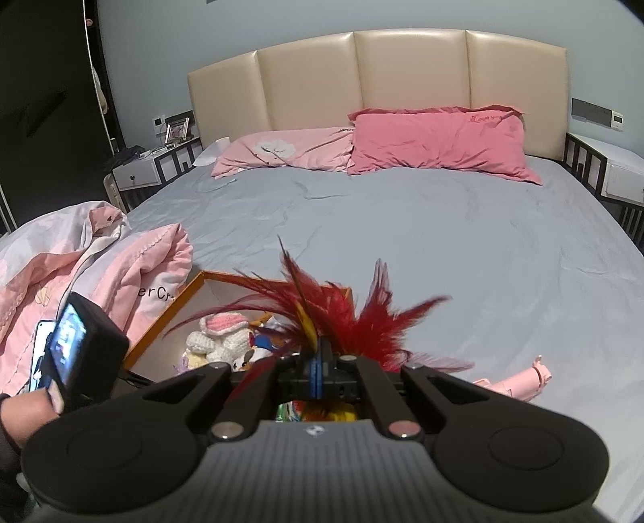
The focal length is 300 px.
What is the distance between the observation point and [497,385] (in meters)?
0.269

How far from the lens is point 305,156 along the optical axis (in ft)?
3.583

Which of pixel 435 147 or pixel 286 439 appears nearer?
pixel 286 439

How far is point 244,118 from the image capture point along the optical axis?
1.341 meters

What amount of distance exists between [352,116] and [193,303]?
109.9cm

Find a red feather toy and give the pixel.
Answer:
(333, 305)

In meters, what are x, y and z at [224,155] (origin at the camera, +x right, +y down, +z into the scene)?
(-0.416, -0.516, 1.219)

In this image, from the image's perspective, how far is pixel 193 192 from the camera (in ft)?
3.554

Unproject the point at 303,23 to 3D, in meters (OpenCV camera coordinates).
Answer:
(-0.068, -1.138, 1.026)

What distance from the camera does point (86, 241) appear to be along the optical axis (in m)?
0.448

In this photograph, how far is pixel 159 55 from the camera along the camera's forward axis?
1.267 m

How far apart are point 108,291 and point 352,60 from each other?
122.8 centimetres

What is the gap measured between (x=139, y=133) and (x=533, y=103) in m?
2.305

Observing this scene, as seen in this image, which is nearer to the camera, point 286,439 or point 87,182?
point 286,439

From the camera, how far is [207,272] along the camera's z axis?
15.48 inches

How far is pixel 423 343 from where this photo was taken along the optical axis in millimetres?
383

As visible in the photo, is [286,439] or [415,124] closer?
[286,439]

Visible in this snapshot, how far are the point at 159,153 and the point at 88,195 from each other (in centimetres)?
64.9

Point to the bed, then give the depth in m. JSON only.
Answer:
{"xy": [402, 225], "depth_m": 0.642}
